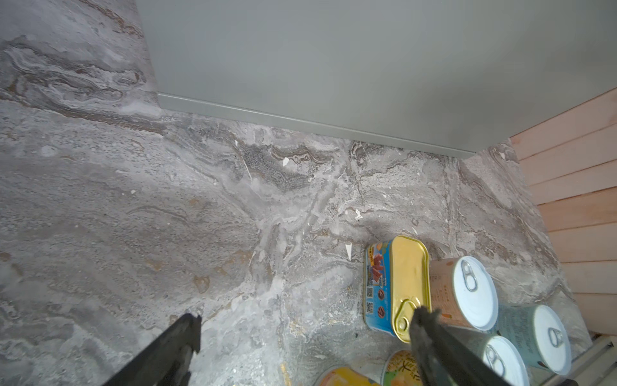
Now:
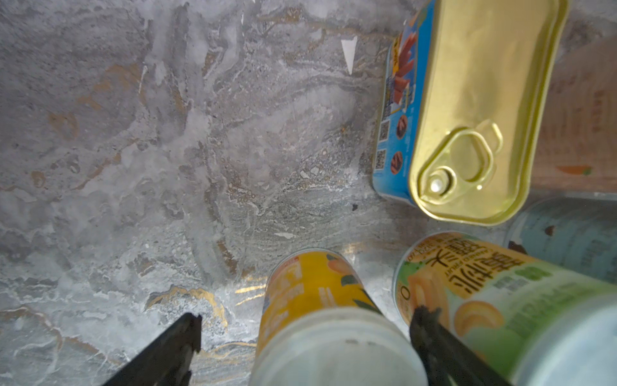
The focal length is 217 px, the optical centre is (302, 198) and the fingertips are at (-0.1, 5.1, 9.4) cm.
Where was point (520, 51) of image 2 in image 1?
[418, 268]
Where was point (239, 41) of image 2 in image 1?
[301, 242]
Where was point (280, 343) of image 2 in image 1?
out of view
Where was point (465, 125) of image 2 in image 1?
[407, 298]
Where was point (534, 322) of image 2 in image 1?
out of view
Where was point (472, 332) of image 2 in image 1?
out of view
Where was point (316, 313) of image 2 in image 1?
out of view
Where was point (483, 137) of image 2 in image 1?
[414, 303]
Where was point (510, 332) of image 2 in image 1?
out of view
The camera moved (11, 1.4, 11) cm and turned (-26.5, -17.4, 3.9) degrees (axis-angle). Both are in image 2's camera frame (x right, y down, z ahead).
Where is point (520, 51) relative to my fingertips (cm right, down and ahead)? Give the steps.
Same point in image 1: (418, 268)
Lens distortion: small, but non-square pixels can throw off triangulation
Depth by eye ≈ 8.9 cm
Right of the camera ≈ 8.9 cm
Down from the camera ≈ -5.7 cm
From the fingertips = (right, down, depth) - fingertips = (8.9, -5.7, 8.9) - (-0.1, 5.1, 9.4) = (9.0, -10.8, -0.5) cm
Would the fingertips close on that exact spot? no
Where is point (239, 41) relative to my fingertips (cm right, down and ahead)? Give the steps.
Same point in image 1: (301, 242)
Lens distortion: small
Without the rotation = (301, 242) rotated by (26.5, 17.4, -3.9) degrees = (370, 136)
Parallax in x = 370 - 239 = 131 px
Pixels from centre = 370 - 302 = 68 px
Depth = (focal length * move right - pixels from centre * move ahead) / parallax = (217 * 11 - 68 * 11) / 131 = (2387 - 748) / 131 = 1639 / 131 = 12.5 cm
Right of the camera ≈ -3.6 cm
Down from the camera ≈ -8.5 cm
From the fingertips = (right, down, depth) - fingertips = (-3.6, -8.5, 12.5) - (-0.1, 5.1, 9.4) = (-3.5, -13.6, 3.1) cm
Would the fingertips close on that exact spot? no
